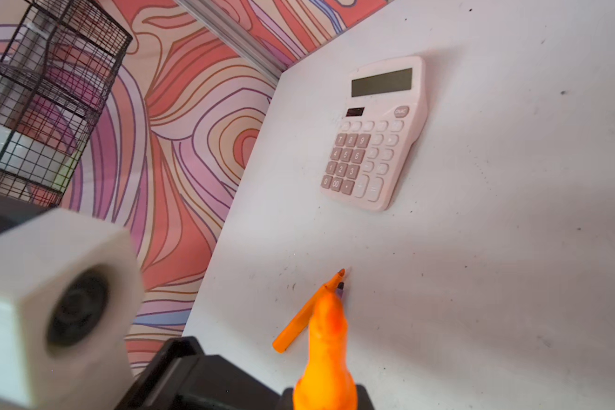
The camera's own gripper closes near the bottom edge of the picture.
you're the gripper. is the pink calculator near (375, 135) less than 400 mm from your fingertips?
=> yes
